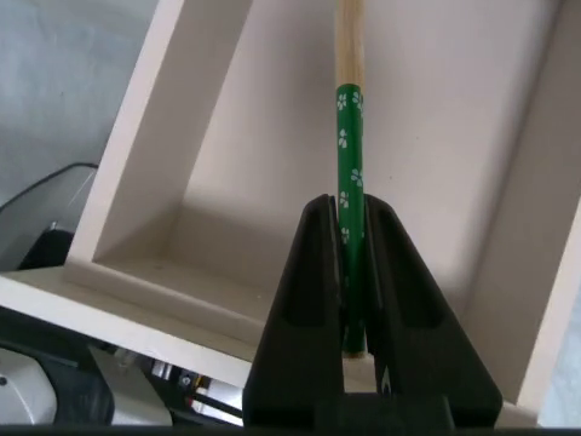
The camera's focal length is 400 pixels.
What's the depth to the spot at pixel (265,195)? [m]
Somewhere near 0.430 metres.
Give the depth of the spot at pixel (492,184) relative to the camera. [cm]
Looks like 40.6 centimetres.
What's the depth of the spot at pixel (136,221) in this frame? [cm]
The camera is 35.3 centimetres from the spot at pixel (136,221).
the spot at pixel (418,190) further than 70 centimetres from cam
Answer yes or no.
No.
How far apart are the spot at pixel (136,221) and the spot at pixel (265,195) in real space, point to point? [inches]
I get 5.3 inches.
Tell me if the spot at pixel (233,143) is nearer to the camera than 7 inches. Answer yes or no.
No.
